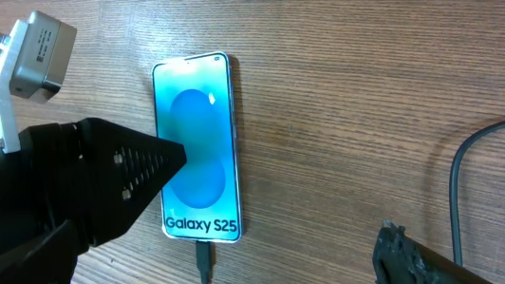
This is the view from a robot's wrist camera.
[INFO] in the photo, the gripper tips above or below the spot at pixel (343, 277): Above.
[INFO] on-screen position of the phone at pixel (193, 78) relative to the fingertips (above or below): Above.
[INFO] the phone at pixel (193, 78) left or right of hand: Left.
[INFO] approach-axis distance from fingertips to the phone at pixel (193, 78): 166 millimeters.
